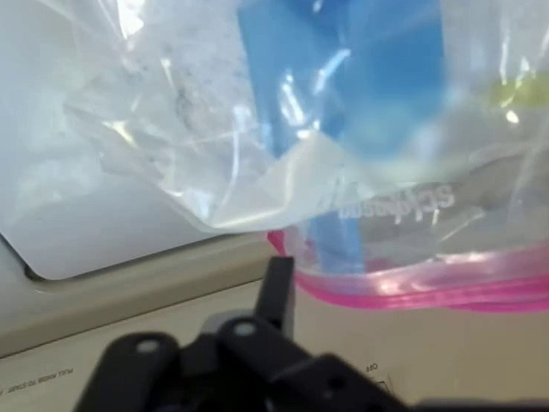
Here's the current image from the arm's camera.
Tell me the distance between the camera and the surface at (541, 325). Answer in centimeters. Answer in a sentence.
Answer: The z-distance from the camera to the surface at (541, 325) is 31.9 cm.
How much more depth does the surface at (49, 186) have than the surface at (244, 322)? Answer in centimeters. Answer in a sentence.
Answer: The surface at (49, 186) is more remote from the camera than the surface at (244, 322) by 16.2 cm.
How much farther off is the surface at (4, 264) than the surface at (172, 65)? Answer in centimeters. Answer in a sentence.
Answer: The extra depth of the surface at (4, 264) over the surface at (172, 65) is 7.4 cm.
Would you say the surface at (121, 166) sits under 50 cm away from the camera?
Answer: Yes.
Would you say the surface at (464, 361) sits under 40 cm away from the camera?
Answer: Yes.
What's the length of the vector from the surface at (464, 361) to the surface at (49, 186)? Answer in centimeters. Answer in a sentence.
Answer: The estimated distance from the surface at (49, 186) to the surface at (464, 361) is 24.7 cm.
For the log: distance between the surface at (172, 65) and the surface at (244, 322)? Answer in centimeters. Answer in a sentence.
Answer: The distance separating the surface at (172, 65) and the surface at (244, 322) is roughly 15.0 cm.
